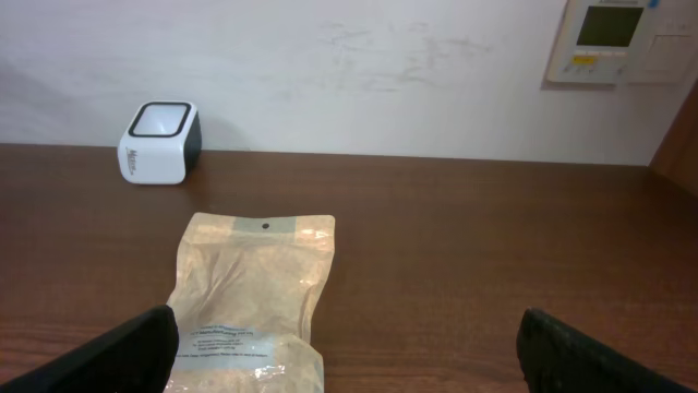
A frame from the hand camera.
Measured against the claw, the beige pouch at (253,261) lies left.
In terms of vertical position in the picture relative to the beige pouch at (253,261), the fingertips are further down.
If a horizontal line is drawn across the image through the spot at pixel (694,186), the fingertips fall below it.
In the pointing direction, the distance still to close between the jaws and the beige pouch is 0.203 m.
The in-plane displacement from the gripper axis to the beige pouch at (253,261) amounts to 0.088 m to the left and 0.123 m down.
